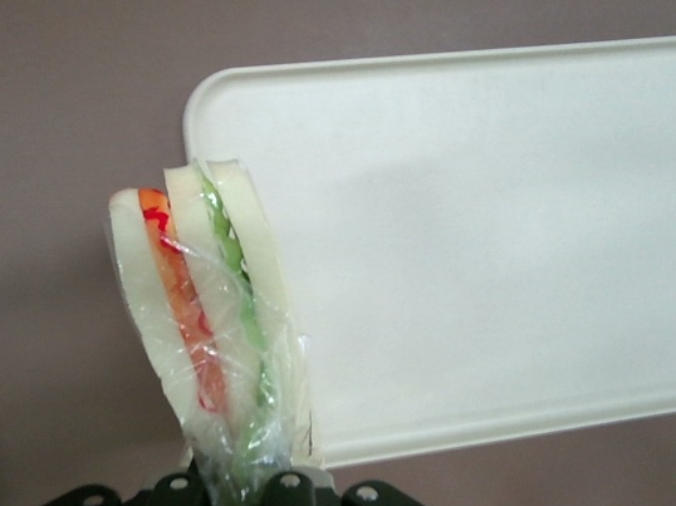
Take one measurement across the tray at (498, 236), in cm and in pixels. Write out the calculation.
Actual size ≈ 27.4 cm
Edge pixels: (445, 54), (473, 444)
Size in pixels = √((473 - 445)² + (444 - 54)²) = 391 px
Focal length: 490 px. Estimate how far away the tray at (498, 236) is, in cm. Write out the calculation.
Depth = focal length · actual size / size in pixels = 490 · 27.4 / 391 = 34.3 cm
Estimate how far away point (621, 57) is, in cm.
32.4
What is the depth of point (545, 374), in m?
0.36
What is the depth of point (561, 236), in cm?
34.1
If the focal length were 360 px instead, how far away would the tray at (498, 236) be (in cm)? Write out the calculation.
Depth = focal length · actual size / size in pixels = 360 · 27.4 / 391 = 25.2 cm
